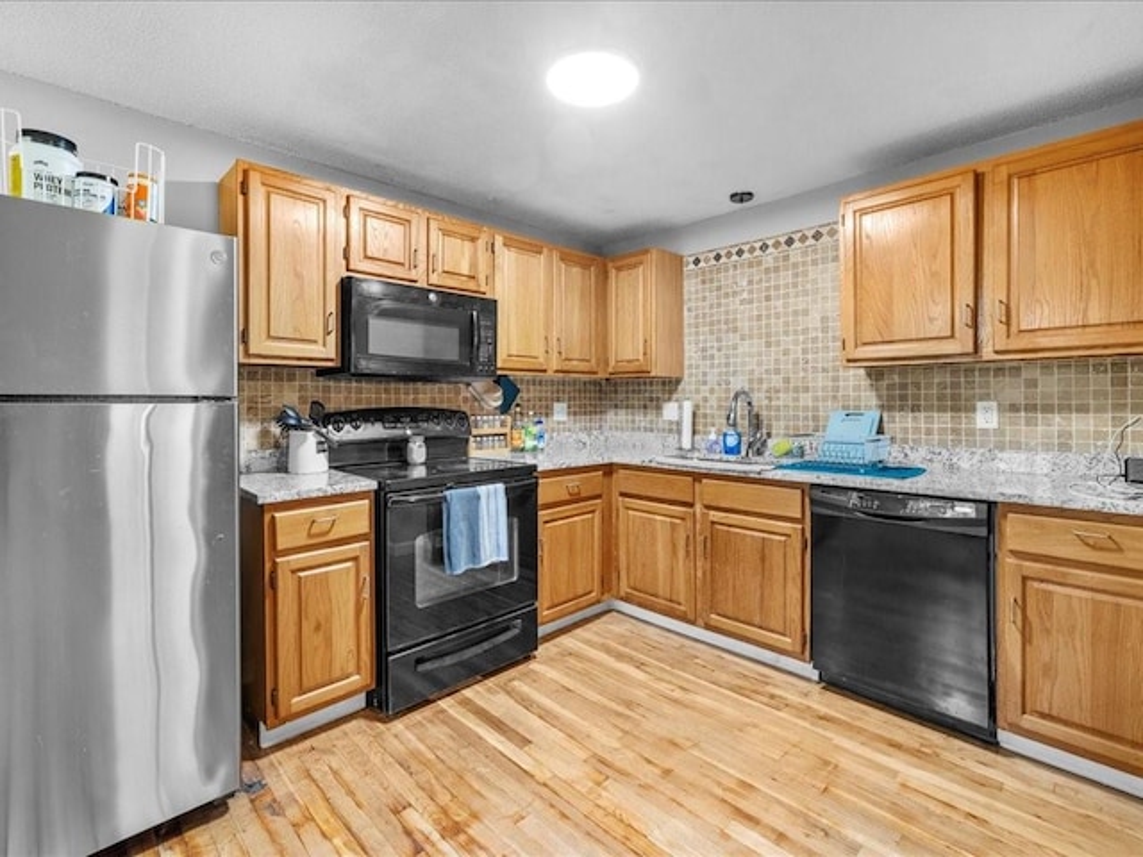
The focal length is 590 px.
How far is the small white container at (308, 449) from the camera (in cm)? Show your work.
Edges: (308, 429), (308, 475)
Physical span: about 18.6 cm
Apparent span = 475 - 429 = 46 px
Depth = focal length * physical span / apparent span = 590 * 18.6 / 46 = 238.6 cm
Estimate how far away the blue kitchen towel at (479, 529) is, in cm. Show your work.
Edges: (475, 485), (475, 570)
Physical span: about 34.6 cm
Apparent span = 570 - 485 = 85 px
Depth = focal length * physical span / apparent span = 590 * 34.6 / 85 = 240.2 cm
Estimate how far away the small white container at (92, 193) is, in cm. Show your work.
Edges: (71, 194), (118, 194)
Physical span: about 12.5 cm
Apparent span = 118 - 71 = 47 px
Depth = focal length * physical span / apparent span = 590 * 12.5 / 47 = 156.9 cm
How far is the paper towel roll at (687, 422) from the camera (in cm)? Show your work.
Edges: (686, 399), (686, 451)
Physical span: about 31.0 cm
Apparent span = 451 - 399 = 52 px
Depth = focal length * physical span / apparent span = 590 * 31.0 / 52 = 351.7 cm
